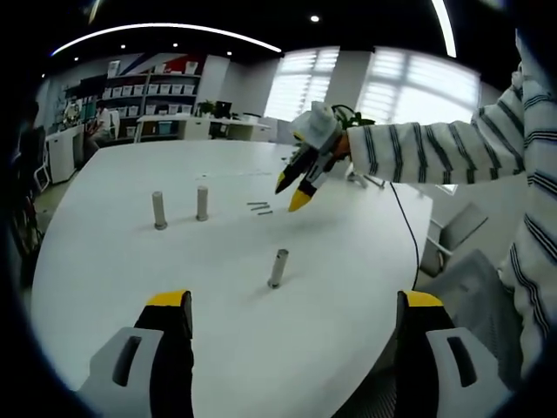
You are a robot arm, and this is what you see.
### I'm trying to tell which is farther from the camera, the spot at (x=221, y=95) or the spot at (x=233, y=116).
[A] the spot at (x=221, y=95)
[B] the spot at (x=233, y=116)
A

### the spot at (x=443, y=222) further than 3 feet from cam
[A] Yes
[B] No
A

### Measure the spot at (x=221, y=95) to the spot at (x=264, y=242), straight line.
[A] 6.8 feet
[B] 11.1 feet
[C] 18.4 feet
C

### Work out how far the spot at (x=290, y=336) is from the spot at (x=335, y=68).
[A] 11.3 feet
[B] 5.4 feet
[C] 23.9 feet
A

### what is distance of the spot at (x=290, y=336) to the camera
0.6 feet

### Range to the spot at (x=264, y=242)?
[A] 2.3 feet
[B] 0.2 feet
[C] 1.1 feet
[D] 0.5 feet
C

